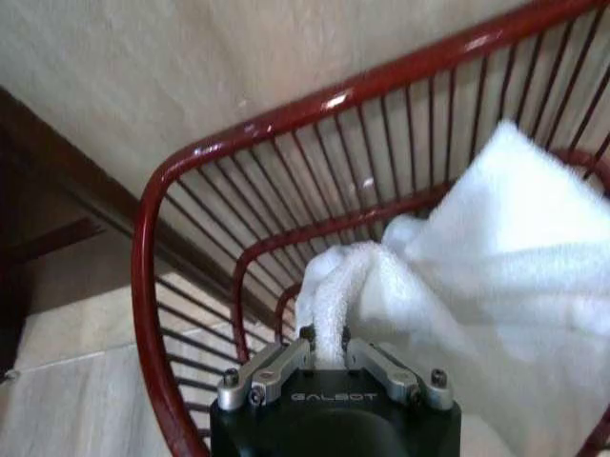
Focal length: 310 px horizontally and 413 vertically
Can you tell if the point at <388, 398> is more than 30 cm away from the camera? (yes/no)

no

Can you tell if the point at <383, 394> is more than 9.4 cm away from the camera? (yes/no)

yes

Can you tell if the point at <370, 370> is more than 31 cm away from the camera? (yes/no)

no

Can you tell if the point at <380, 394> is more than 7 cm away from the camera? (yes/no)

yes

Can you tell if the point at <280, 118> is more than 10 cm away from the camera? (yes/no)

yes

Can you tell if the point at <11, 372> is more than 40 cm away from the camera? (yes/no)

yes

